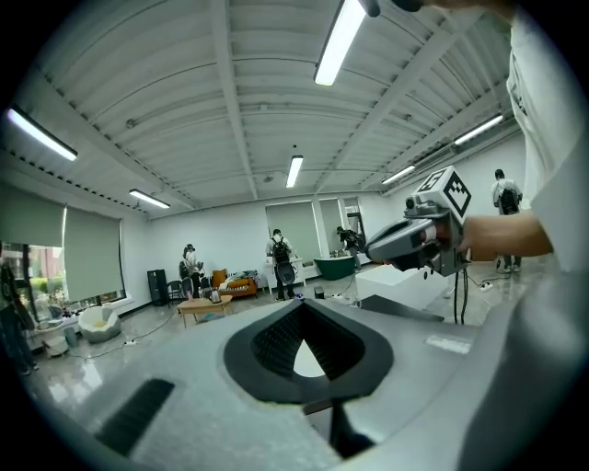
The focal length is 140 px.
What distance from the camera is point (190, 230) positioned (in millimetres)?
3709

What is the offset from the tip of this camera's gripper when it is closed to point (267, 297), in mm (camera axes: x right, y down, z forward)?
(-777, 1584, 3158)

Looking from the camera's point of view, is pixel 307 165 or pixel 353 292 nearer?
pixel 353 292

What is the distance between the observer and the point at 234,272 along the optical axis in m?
3.866

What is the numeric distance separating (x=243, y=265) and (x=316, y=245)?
2.406 meters

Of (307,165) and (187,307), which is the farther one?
(307,165)

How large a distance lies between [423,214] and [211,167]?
317.4cm

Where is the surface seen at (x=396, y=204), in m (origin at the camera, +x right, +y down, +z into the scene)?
(3.977, -1.136, 4.911)

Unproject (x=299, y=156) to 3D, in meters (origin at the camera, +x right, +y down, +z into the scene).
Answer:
(0.026, -1.284, 2.182)

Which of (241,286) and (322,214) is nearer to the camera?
(241,286)

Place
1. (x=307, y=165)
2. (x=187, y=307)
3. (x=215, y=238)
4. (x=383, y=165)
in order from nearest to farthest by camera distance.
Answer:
(x=187, y=307), (x=307, y=165), (x=383, y=165), (x=215, y=238)

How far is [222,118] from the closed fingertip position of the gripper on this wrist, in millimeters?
2243

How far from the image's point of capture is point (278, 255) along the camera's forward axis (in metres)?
2.739

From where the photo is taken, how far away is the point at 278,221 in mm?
4421

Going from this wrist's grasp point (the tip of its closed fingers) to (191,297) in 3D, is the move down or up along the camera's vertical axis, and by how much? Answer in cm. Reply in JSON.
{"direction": "down", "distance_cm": 117.9}

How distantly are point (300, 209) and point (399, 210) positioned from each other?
3.978 m

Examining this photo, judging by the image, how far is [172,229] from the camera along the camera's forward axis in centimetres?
354.7

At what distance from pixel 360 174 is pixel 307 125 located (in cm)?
273.9

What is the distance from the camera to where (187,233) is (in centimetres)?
366.7

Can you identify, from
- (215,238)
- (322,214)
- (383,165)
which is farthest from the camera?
(322,214)

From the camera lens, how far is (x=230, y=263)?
152.70 inches

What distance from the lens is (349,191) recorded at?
4946 mm

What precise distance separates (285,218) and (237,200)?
160.1cm

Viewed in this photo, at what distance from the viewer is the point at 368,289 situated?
5.540 ft

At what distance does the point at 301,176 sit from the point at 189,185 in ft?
9.261

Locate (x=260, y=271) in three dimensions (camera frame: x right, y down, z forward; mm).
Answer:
(-1119, 1187, 4039)

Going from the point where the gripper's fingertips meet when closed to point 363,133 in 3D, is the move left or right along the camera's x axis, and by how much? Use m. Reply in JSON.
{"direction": "right", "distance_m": 1.079}
